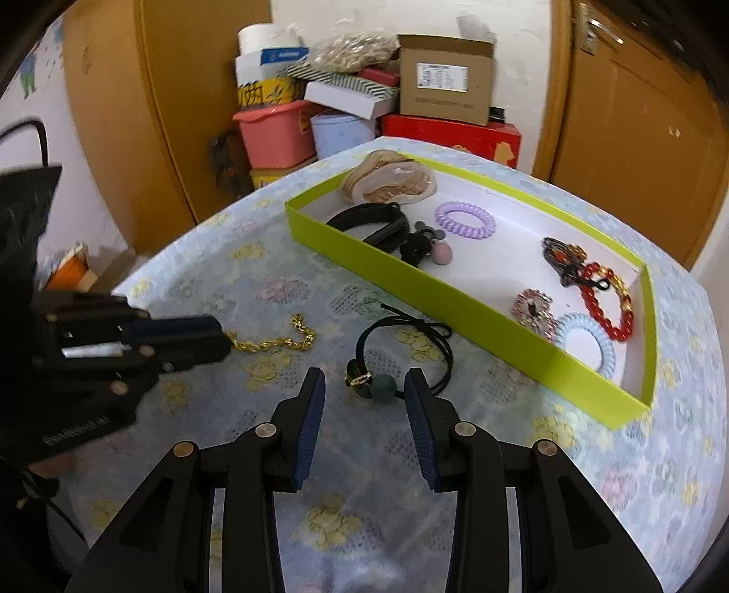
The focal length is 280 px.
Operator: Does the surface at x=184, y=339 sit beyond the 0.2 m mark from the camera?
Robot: no
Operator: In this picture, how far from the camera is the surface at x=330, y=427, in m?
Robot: 0.125
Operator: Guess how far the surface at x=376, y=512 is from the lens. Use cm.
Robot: 9.7
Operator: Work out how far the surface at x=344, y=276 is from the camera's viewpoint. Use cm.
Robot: 19.2
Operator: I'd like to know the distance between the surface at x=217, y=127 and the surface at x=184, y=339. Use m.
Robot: 0.841
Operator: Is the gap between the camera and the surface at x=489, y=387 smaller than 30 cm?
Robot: yes
